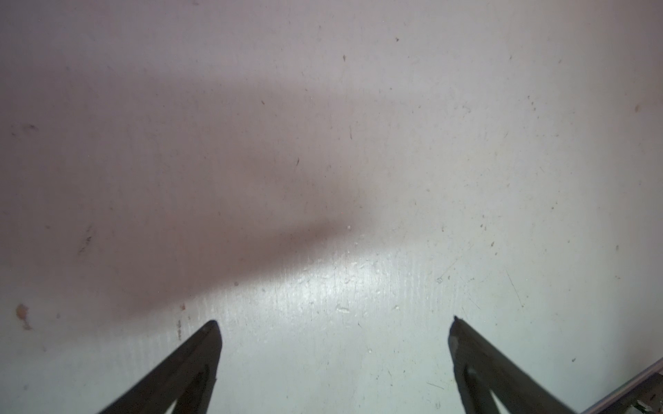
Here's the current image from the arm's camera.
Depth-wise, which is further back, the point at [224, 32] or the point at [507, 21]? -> Measured from the camera, the farther of the point at [224, 32] and the point at [507, 21] is the point at [507, 21].
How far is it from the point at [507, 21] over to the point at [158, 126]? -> Measured point to point, the point at [507, 21] and the point at [158, 126] are 22.1 cm apart.
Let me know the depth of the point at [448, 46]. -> The distance between the camera and the point at [448, 46] comes out to 14.5 cm.
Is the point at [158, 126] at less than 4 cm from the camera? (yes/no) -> no
